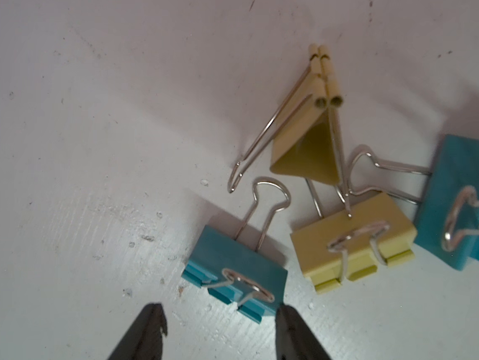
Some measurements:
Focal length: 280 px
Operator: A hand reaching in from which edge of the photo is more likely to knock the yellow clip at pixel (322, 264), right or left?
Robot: right
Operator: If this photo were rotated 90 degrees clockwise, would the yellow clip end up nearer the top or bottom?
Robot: bottom
